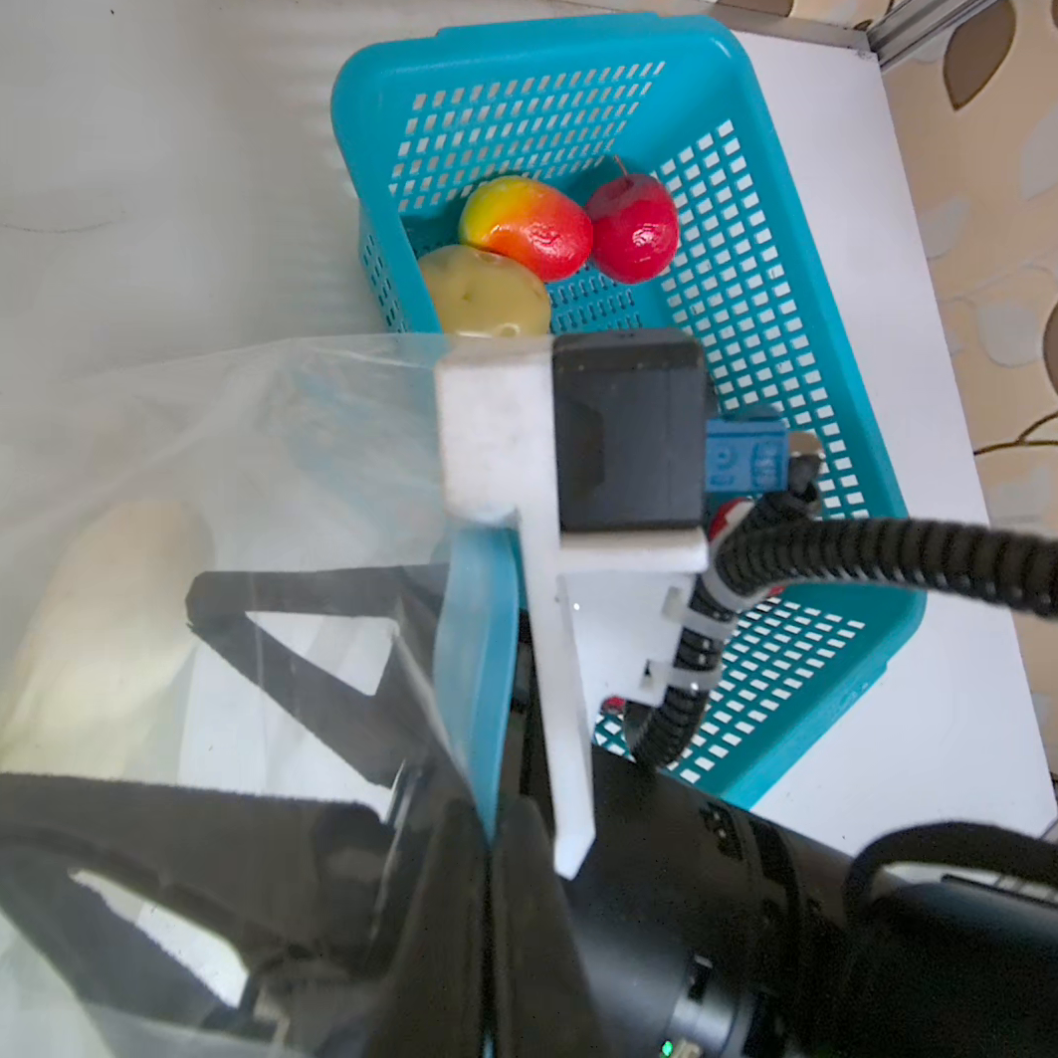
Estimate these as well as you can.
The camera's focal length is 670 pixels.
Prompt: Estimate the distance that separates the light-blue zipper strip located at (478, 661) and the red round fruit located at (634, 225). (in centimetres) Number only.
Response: 34.5

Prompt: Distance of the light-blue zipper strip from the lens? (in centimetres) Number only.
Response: 10.1

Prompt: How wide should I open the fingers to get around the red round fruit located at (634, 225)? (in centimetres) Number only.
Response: 5.1

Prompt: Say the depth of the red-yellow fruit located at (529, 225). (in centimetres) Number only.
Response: 36.9

